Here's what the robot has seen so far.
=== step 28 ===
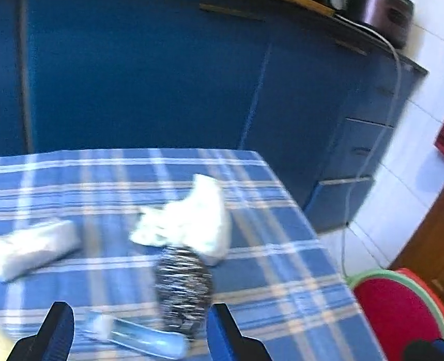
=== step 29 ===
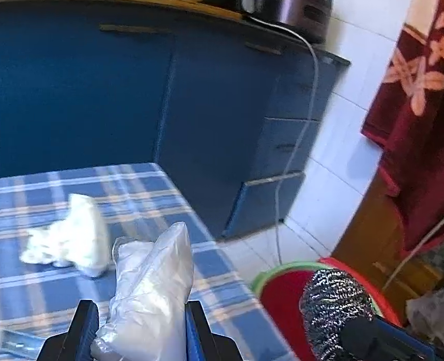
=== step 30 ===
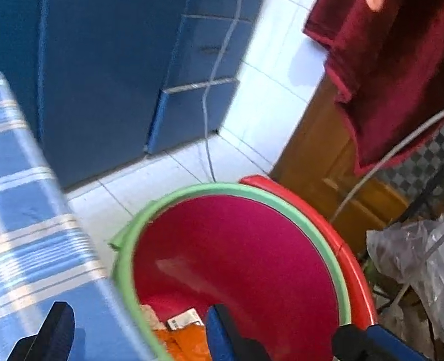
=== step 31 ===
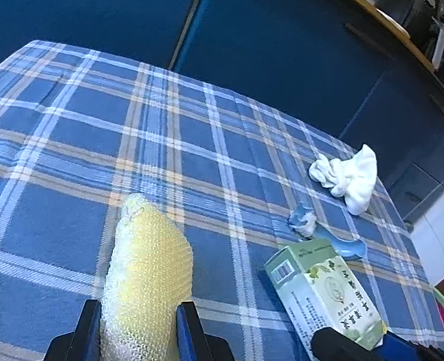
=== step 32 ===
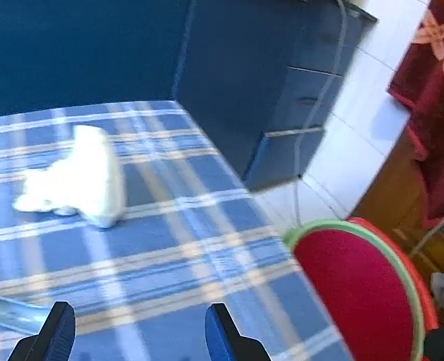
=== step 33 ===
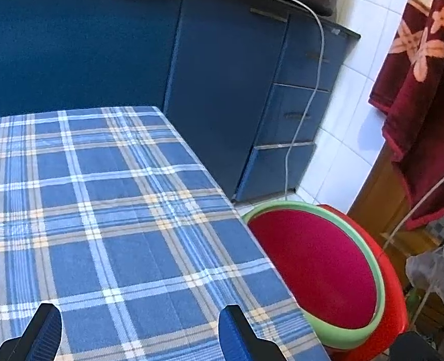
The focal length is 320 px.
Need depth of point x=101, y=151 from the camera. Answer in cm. 36.6 centimetres.
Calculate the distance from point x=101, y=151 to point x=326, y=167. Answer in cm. 114.7 centimetres.
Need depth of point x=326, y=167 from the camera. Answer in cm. 134.2 centimetres.
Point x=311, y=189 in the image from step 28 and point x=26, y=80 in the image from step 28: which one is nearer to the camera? Point x=26, y=80 in the image from step 28.
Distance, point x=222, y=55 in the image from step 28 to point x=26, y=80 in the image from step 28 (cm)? 35.8 centimetres.
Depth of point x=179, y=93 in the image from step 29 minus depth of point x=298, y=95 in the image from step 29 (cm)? -32.5 centimetres.
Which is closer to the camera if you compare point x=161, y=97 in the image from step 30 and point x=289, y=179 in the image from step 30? Point x=161, y=97 in the image from step 30.
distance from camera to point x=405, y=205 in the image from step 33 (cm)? 95.7 centimetres.
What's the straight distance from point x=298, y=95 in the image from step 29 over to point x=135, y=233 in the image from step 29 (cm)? 85.9 centimetres.
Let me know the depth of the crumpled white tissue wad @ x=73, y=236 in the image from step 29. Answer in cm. 25.2 centimetres.
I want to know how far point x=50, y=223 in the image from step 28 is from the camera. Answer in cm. 22.2 centimetres.
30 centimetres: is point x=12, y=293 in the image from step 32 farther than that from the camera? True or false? False.
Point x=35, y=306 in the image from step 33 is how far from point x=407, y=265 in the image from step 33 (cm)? 62.8 centimetres.
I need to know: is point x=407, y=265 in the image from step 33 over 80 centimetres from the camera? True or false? False.
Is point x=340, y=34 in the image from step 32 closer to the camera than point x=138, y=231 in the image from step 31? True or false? False.
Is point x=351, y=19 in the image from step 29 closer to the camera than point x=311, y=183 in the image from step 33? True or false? True.
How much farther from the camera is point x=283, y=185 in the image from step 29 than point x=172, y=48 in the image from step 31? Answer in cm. 72.4 centimetres.
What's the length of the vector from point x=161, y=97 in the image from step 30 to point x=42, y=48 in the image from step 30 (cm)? 43.0 centimetres.
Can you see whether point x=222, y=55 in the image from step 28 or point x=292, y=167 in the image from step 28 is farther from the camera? Point x=292, y=167 in the image from step 28.
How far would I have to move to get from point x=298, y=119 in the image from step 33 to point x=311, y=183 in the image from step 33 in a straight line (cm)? 35.4 centimetres.
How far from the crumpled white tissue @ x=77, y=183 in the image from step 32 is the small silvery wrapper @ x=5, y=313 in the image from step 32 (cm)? 10.3 centimetres.
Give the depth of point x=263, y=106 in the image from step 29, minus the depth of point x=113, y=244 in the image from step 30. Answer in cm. 67.4 centimetres.
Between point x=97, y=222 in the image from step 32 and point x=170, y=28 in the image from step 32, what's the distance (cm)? 48.4 centimetres.
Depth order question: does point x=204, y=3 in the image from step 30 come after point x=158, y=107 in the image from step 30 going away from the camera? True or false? False.
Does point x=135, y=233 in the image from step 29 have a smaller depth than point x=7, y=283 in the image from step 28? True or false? False.
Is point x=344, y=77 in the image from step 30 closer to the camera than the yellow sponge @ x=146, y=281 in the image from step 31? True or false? False.
